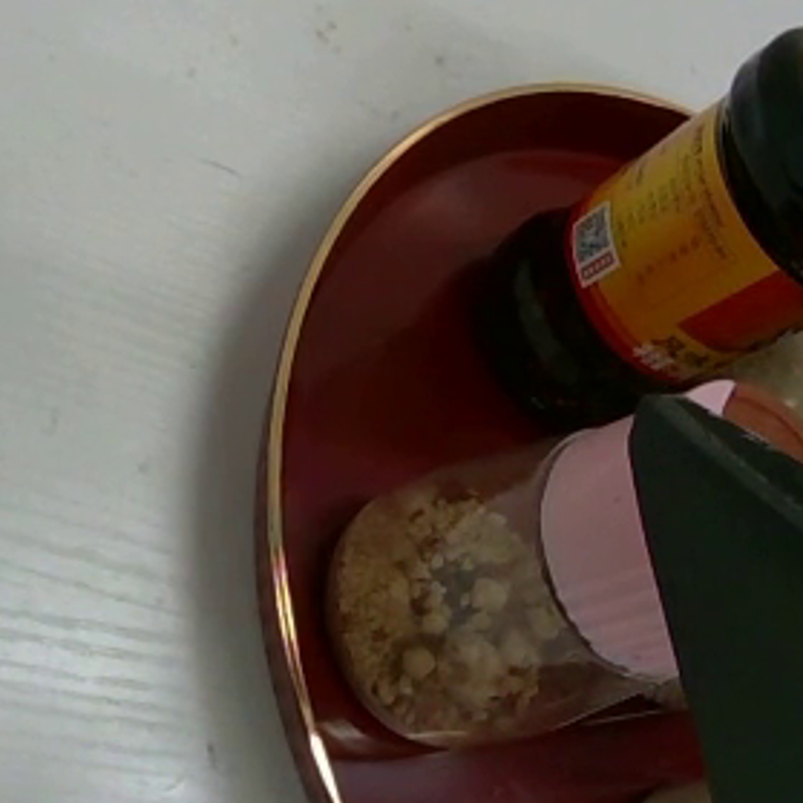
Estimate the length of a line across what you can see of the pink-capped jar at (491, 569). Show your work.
Real size: about 6.0 cm
Opposite edges: (463, 463), (536, 733)
Size in the image = sqrt((536 - 463)^2 + (733 - 463)^2) = 280 px
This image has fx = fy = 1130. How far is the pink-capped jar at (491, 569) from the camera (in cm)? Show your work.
Distance = focal length * real size / size in the image = 1130 * 6.0 / 280 = 24.2 cm
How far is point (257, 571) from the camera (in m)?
0.25
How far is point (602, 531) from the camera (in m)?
0.19
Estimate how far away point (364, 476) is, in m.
0.28
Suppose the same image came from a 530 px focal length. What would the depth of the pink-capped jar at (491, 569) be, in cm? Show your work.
Distance = focal length * real size / size in the image = 530 * 6.0 / 280 = 11.4 cm
